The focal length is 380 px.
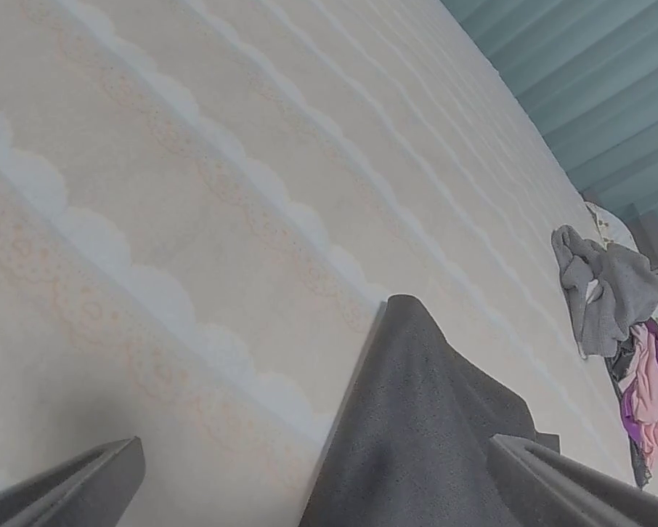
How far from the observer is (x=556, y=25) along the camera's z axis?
3.711 ft

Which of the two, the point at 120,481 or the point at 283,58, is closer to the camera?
the point at 120,481

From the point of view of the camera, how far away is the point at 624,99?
3.901 feet

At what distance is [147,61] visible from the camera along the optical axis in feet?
0.493

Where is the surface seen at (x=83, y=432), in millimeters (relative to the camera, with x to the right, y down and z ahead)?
(-67, 46, 86)

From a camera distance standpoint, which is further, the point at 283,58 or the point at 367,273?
the point at 283,58

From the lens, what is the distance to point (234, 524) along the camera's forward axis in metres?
0.102

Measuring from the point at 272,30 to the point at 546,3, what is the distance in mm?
1439

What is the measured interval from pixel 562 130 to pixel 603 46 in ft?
1.252

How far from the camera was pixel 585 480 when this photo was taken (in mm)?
65

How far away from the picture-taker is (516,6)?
1.143m

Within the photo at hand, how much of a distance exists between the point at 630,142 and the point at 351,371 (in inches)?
69.89

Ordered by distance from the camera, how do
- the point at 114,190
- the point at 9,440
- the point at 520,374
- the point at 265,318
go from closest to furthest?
1. the point at 9,440
2. the point at 114,190
3. the point at 265,318
4. the point at 520,374

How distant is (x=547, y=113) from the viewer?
135.6cm

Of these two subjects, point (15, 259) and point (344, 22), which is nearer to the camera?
point (15, 259)

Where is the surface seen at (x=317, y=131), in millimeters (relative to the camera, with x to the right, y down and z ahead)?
(-7, -78, 215)

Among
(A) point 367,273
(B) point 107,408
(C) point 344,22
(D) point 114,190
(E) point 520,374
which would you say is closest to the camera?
(B) point 107,408

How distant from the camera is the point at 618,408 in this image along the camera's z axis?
0.514 metres

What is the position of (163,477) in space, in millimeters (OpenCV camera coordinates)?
(-48, 63, 95)

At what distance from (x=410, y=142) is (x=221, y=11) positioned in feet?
0.571

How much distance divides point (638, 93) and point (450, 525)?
172.5 cm

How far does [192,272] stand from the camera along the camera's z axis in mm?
129

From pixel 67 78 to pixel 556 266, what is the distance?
572 millimetres
